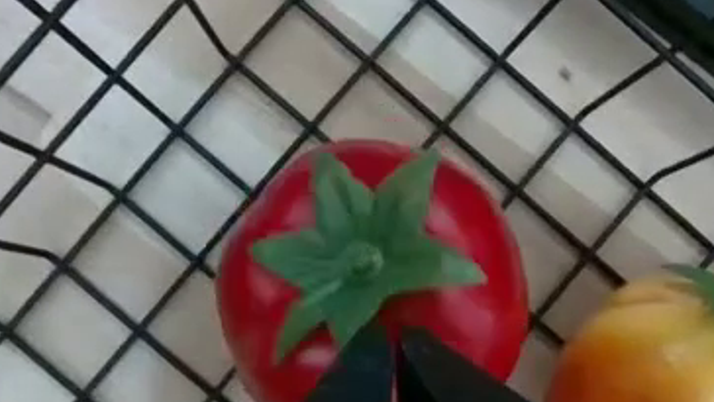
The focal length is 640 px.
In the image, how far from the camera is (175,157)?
0.601ft

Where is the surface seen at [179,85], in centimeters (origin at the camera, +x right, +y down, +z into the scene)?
(-5.1, -3.3, 18.5)

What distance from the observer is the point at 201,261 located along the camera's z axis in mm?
180

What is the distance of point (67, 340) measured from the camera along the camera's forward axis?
178 millimetres

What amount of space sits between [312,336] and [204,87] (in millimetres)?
89

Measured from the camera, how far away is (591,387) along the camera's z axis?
137 millimetres

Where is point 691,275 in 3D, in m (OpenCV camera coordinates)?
(0.079, 0.018, 0.150)

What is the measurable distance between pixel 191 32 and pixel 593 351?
0.138 m

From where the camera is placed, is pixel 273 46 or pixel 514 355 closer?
pixel 514 355

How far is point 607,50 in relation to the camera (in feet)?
0.626

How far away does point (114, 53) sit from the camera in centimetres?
18.5

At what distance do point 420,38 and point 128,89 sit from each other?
8.3 cm

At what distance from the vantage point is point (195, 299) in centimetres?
18.0

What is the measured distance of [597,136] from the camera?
0.621ft

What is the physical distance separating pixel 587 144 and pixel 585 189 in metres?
0.013

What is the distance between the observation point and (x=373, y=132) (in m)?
0.186

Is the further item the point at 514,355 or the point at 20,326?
the point at 20,326

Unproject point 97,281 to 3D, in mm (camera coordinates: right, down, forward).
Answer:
(-75, 23, 179)

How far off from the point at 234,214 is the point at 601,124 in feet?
0.360

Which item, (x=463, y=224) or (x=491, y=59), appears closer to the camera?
(x=463, y=224)
